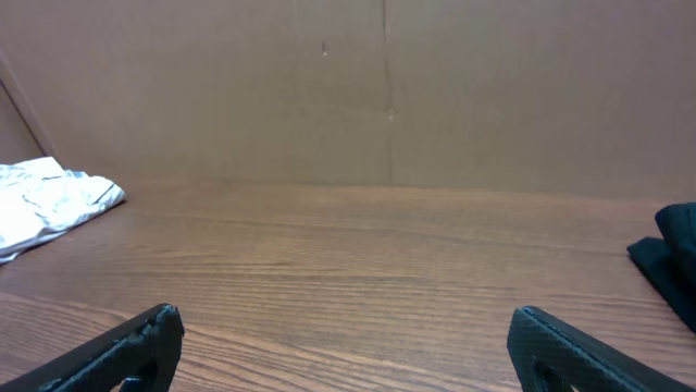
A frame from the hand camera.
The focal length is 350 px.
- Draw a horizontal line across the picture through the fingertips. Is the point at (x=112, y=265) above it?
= yes
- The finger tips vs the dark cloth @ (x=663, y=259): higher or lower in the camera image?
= lower
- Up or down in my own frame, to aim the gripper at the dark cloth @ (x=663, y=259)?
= down
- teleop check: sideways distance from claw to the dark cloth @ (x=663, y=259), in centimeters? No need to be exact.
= 33 right
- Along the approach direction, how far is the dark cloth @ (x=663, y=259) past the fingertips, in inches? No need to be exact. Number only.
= 9
